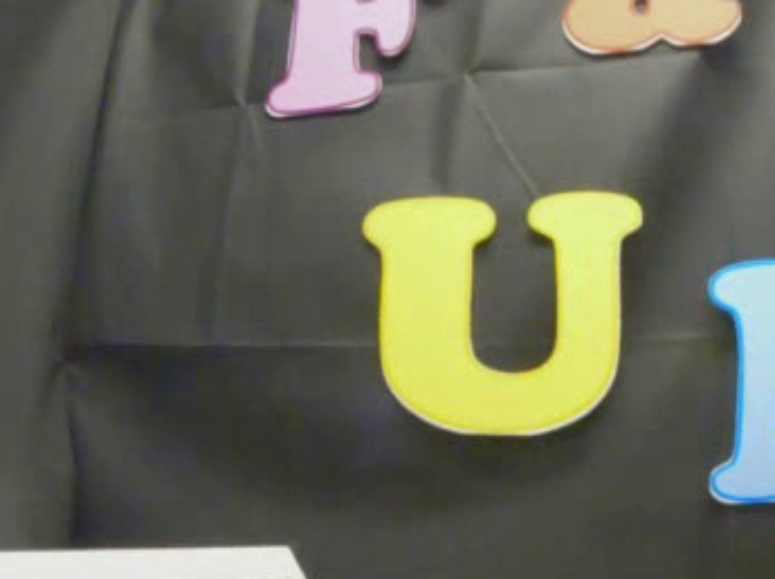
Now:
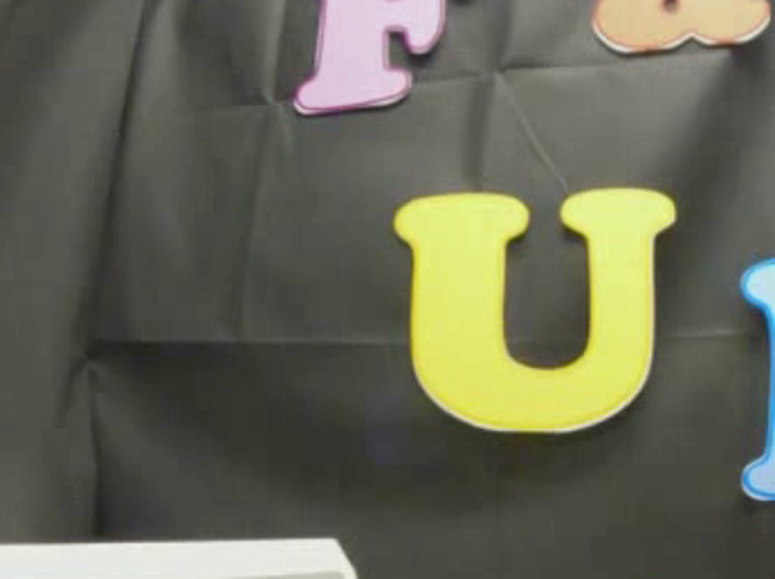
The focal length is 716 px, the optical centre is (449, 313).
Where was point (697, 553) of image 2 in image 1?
[664, 556]
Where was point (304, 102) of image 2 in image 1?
[275, 105]
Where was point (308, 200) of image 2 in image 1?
[280, 204]
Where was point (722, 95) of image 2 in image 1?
[692, 97]
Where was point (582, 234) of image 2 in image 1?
[549, 238]
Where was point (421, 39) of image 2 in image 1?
[391, 41]
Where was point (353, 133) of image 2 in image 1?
[325, 136]
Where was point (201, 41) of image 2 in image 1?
[175, 44]
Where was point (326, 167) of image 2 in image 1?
[298, 170]
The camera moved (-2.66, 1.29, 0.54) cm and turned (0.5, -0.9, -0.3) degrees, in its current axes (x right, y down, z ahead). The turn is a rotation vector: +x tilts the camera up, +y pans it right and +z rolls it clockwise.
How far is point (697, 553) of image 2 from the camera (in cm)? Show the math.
In image 1: (664, 556)
Lens distortion: too large to triangulate
Depth: about 76.5 cm
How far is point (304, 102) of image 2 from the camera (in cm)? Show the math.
In image 1: (275, 105)
Lens distortion: too large to triangulate
Depth: about 104.6 cm
